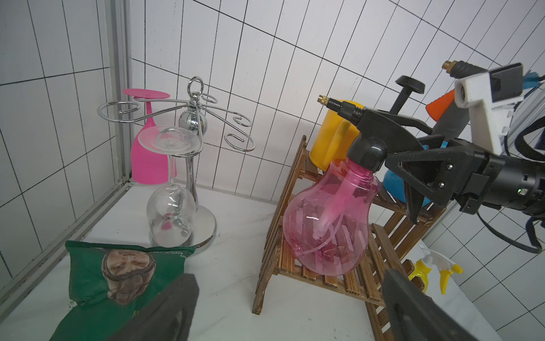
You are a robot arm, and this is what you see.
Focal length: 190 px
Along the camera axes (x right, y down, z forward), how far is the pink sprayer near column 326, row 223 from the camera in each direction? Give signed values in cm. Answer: (6.6, 7.1, 28.1)
